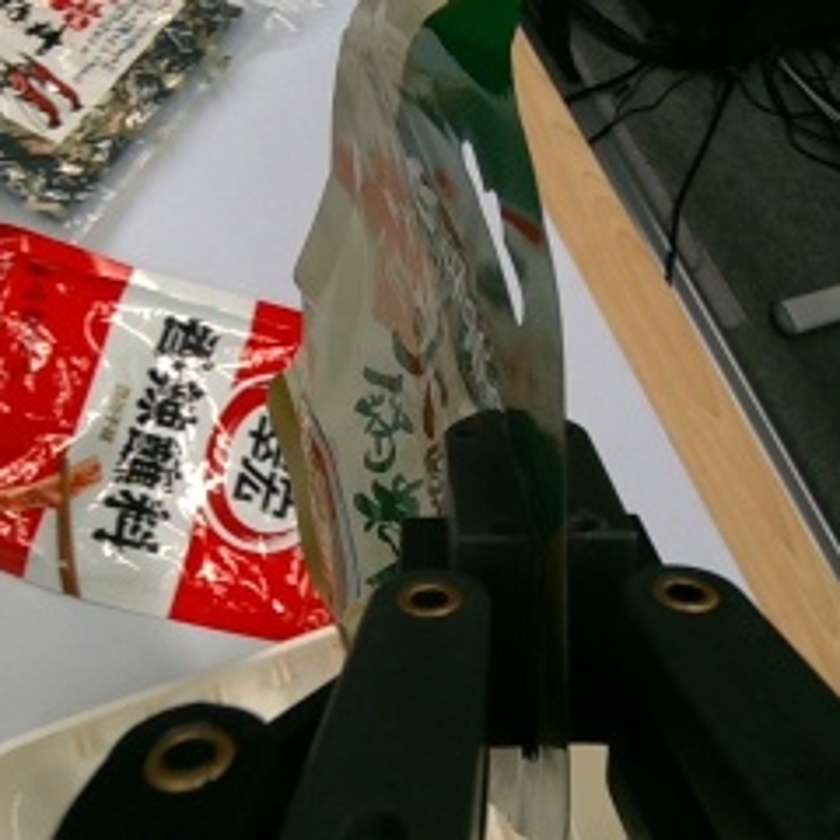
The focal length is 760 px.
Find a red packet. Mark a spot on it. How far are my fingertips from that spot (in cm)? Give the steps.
Where the fingertips would meet: at (503, 464), depth ≈ 11.2 cm
Red packet: at (96, 474), depth ≈ 31.6 cm
Ahead = object depth - fingertip depth = 31.6 - 11.2 = 20.4 cm
Right of the fingertips ≈ -15.3 cm
Down from the fingertips ≈ 1.6 cm
Distance = √(ahead² + right² + down²) = √(20.4² + (-15.3)² + 1.6²) = 25.6 cm
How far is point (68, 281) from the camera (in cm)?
33.1
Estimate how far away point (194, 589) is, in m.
0.322
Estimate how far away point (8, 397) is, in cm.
30.7
